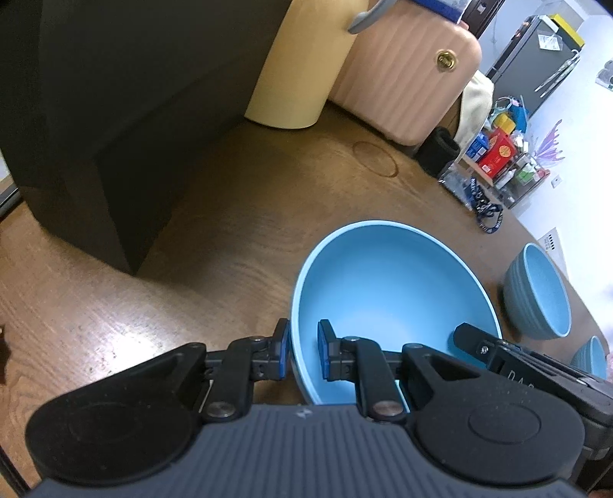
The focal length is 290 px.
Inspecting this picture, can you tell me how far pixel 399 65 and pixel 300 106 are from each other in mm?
173

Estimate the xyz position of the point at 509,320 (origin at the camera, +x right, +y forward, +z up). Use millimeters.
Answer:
(310, 349, -97)

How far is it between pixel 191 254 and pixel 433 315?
208 millimetres

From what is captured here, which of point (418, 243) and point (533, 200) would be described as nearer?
point (418, 243)

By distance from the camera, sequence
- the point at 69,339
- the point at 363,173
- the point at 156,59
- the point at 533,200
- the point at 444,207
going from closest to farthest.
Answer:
the point at 156,59 < the point at 69,339 < the point at 363,173 < the point at 444,207 < the point at 533,200

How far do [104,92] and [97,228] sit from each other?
0.102m

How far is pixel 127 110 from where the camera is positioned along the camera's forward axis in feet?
0.356

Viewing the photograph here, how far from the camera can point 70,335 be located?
164 mm

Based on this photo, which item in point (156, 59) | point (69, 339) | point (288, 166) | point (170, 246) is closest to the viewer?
point (156, 59)

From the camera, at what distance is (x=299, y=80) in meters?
0.310

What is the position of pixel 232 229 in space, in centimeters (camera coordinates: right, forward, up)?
(-7.0, 26.7, 2.6)

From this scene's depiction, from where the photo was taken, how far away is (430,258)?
0.203 m

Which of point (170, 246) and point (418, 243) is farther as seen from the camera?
point (170, 246)

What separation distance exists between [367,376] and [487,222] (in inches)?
20.17

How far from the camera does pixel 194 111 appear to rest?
0.187 metres

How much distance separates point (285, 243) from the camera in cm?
28.0

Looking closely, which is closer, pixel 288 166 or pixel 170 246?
pixel 170 246

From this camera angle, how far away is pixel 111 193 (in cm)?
13.1

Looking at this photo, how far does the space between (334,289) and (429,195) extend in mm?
311

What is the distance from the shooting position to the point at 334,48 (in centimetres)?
28.0

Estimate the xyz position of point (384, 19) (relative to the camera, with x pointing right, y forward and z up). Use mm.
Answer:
(115, 301, 347)

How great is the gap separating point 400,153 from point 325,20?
276 mm

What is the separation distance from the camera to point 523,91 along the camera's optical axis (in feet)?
6.137
